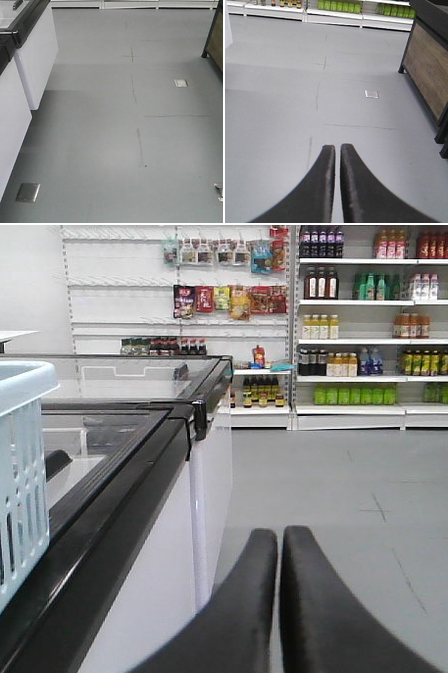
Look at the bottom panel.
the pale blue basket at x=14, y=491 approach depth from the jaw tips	19 cm
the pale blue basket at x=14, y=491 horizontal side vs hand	left
